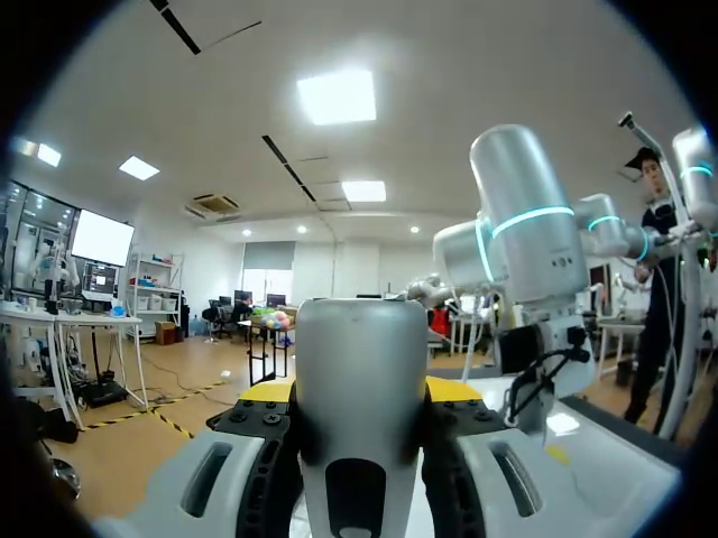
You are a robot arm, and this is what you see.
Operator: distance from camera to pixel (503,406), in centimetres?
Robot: That's 40.3 centimetres.
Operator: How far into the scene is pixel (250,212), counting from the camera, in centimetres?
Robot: It's about 405.2 centimetres away.
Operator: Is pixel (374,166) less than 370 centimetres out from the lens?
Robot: yes
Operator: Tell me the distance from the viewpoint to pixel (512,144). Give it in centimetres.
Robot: Close to 17.7 centimetres.
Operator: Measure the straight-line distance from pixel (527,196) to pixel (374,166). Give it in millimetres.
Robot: That's roughly 2858 millimetres.
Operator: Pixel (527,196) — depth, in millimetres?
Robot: Approximately 170 millimetres.
